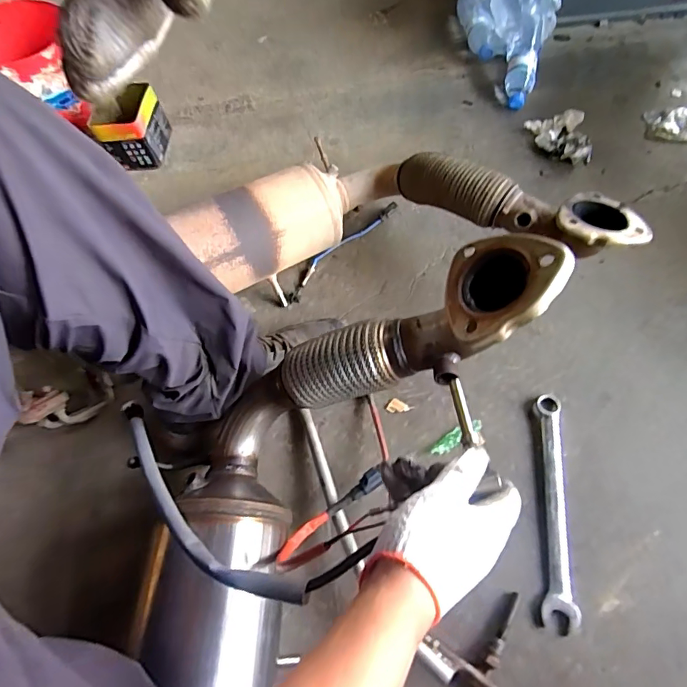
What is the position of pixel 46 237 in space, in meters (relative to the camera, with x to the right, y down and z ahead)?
(-0.205, -0.076, 0.332)

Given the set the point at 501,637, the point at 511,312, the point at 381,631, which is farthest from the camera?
the point at 501,637

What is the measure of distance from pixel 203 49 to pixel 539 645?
132.4cm

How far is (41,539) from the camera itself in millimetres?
688

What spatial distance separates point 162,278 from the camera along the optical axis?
1.484 ft

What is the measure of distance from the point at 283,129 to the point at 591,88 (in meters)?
0.678

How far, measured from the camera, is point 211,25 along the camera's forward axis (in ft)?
3.514

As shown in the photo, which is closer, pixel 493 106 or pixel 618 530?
pixel 618 530

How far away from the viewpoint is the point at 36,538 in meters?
0.688

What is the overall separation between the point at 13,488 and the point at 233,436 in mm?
365

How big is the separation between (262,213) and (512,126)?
563 millimetres

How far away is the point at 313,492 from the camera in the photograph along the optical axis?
2.119 ft

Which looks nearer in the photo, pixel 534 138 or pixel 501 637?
pixel 501 637

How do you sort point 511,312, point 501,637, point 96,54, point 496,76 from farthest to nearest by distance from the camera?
point 496,76, point 501,637, point 511,312, point 96,54

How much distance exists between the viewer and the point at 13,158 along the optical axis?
0.953ft

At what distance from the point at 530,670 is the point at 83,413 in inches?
26.00

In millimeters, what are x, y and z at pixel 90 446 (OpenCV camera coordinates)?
(-360, 142, 713)

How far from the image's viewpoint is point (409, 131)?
0.917 meters

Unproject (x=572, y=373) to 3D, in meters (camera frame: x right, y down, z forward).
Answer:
(0.339, 0.042, 0.672)

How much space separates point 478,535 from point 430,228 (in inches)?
21.56

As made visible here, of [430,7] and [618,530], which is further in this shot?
[430,7]

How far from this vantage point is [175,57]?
1.082 meters

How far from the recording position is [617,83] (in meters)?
0.910
